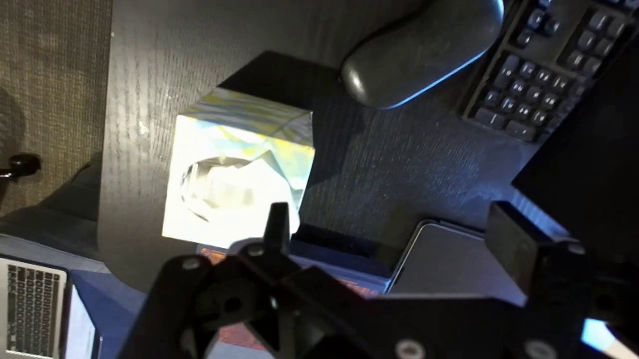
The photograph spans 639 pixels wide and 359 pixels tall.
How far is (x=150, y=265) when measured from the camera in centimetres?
49.5

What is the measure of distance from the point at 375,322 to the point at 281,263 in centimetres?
4.1

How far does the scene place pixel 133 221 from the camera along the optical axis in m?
0.466

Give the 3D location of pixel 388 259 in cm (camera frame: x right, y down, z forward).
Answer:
(9.2, 10.9, 50.4)

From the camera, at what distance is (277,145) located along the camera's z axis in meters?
0.297

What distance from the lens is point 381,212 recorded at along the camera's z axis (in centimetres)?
47.4

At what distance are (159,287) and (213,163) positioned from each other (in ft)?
0.690

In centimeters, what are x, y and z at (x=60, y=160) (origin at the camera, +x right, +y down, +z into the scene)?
(-84.5, -6.5, 118.7)

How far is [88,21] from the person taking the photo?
102.2cm

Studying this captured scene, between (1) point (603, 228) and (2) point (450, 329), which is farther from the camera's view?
(1) point (603, 228)

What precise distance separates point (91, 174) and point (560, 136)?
3.987ft

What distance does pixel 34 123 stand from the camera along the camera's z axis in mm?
1136

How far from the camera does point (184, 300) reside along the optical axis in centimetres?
9.1

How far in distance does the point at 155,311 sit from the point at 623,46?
1.520 ft

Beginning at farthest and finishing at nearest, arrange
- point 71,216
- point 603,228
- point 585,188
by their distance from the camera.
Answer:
1. point 71,216
2. point 585,188
3. point 603,228

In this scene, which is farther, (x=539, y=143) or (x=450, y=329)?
(x=539, y=143)

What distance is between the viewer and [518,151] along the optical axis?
1.454 feet

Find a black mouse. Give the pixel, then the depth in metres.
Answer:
(424, 55), 0.350 metres
